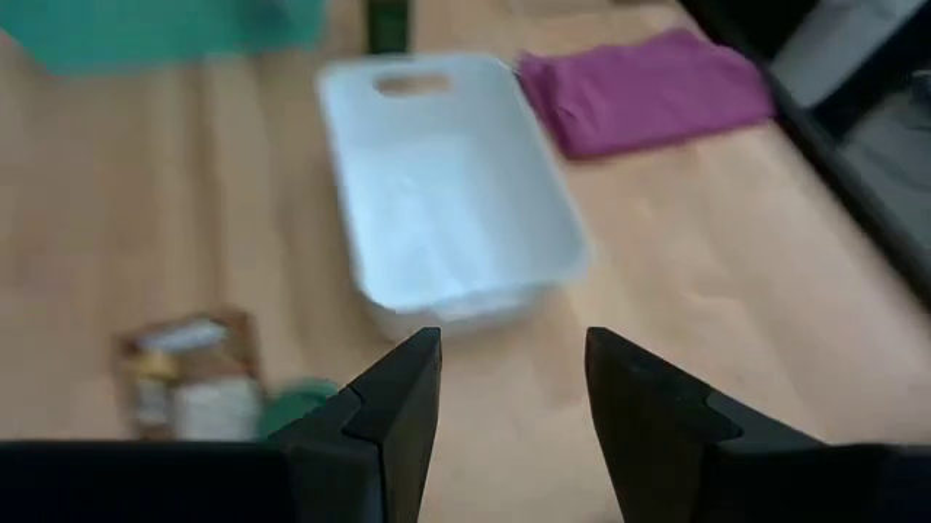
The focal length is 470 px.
- From the TCP, which is closer: the purple cloth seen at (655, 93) or the white plastic bin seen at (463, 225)? Tell me briefly.
- Pretty sure it's the white plastic bin.
